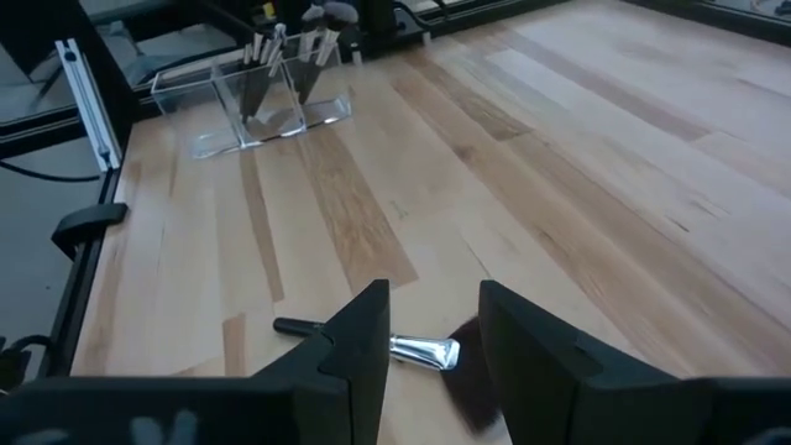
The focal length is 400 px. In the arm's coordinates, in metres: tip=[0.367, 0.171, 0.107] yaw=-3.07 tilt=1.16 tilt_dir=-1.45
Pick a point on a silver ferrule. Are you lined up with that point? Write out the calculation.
Silver ferrule: at (429, 352)
Spot straight below the gripper: (449, 444)
Gap right in the picture ≈ -0.007 m
Gap up in the picture ≈ 0.044 m
Picture right, in the arm's axes = (cos(yaw), sin(yaw)) = (cos(-3.07), sin(-3.07)) = (-0.997, -0.072)
Picture up, in the arm's axes = (-sin(yaw), cos(yaw)) = (0.072, -0.997)
Move = gap right × picture right + gap up × picture up = -0.007 × (-0.997, -0.072) + 0.044 × (0.072, -0.997) = (0.010, -0.043) m
Target = tip + move = (0.367, 0.171) + (0.010, -0.043) = (0.377, 0.128) m
Distance to move = √(0.010² + (-0.043)²) = 0.044 m
Lined up (within 0.02 m)? 0.044 ≥ 0.02, so no
